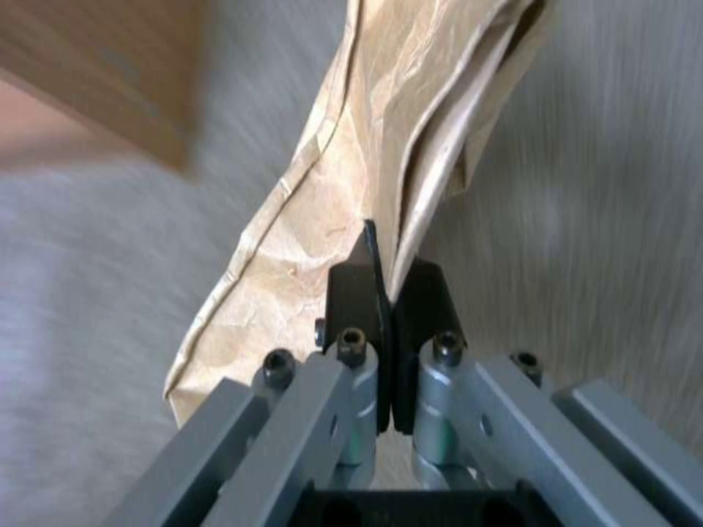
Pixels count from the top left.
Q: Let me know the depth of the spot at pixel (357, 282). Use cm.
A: about 11.8 cm
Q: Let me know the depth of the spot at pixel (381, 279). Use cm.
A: about 11.8 cm
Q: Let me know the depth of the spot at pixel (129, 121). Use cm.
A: about 19.9 cm
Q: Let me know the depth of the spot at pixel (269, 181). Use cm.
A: about 23.0 cm
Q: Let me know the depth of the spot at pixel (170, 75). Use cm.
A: about 21.7 cm
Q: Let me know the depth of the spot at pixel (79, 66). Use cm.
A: about 17.6 cm
